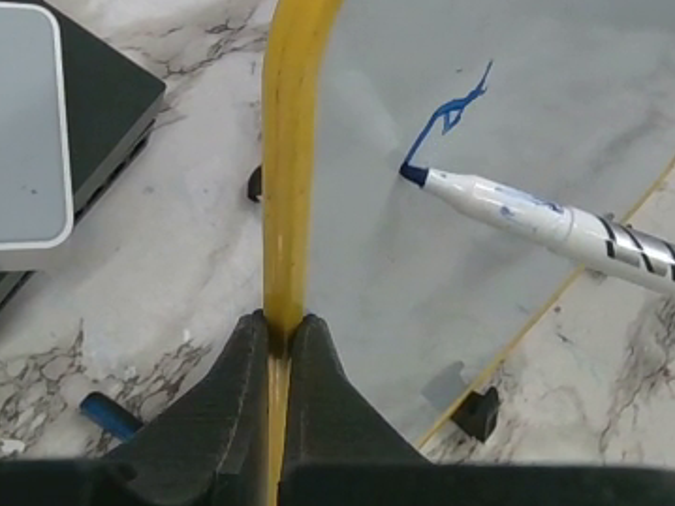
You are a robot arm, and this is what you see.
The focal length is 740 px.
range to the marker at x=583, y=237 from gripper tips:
6.1 centimeters.
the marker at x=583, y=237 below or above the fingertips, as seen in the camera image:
Above.
